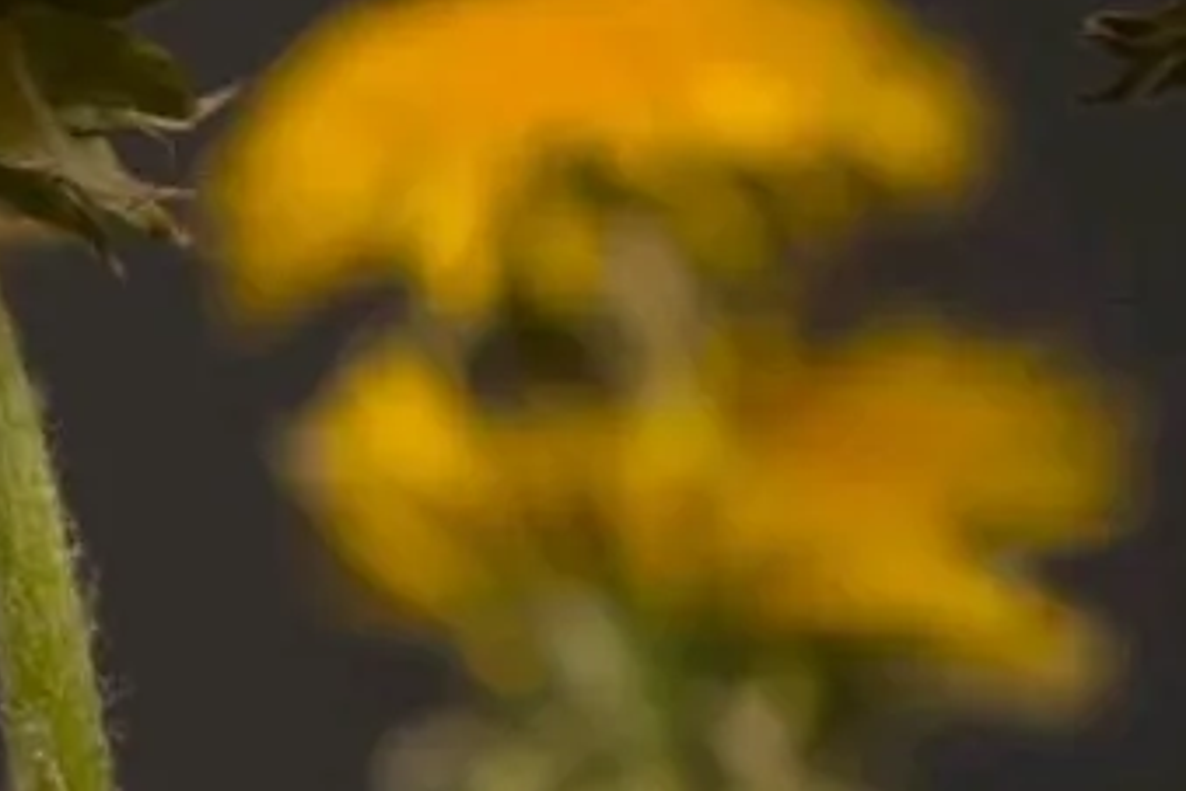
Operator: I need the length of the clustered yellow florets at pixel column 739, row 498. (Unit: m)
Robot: about 0.041 metres
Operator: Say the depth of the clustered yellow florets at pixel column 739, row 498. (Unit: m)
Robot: about 0.284 metres
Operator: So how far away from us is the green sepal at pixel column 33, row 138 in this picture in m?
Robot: about 0.208 metres
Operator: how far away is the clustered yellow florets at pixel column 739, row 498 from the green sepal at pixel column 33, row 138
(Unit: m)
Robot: about 0.083 metres
